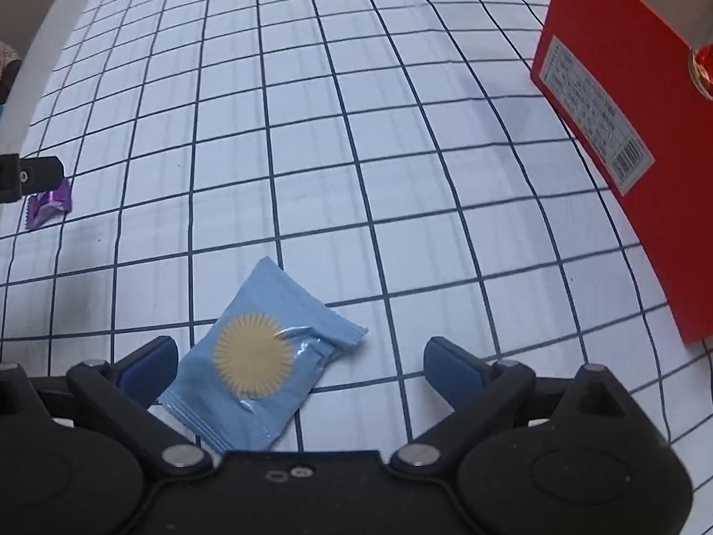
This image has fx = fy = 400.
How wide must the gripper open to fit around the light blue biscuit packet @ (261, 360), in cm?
Approximately 5.2 cm.

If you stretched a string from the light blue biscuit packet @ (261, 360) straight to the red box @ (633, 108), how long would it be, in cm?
Approximately 22.5 cm.

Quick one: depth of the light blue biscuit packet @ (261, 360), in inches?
Approximately 6.3 in.

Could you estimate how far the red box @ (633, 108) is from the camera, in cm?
Approximately 14.5 cm.

